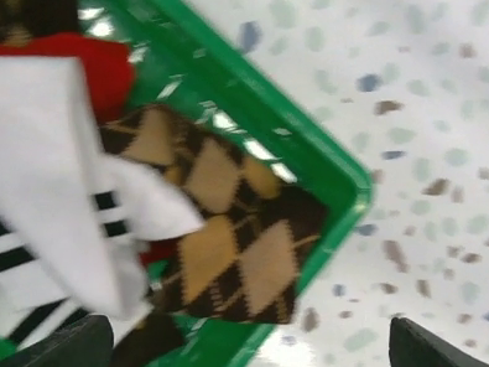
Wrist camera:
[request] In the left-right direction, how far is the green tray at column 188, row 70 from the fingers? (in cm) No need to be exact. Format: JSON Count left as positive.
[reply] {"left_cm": 4}
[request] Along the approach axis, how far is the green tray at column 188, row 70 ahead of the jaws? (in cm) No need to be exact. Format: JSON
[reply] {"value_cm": 19}
